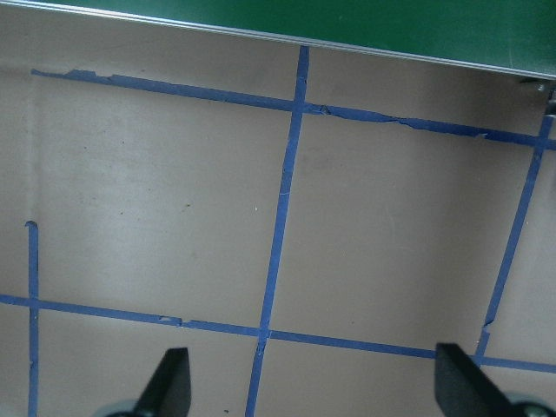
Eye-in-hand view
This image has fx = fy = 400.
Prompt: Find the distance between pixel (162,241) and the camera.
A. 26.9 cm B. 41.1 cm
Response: B

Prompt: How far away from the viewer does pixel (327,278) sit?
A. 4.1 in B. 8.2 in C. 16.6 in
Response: C

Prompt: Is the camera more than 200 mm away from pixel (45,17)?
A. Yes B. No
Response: A

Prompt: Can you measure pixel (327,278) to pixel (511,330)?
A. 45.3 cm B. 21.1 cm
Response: B

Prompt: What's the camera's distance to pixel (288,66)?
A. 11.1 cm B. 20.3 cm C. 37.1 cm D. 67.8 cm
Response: C

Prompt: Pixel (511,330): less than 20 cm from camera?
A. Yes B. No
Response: B

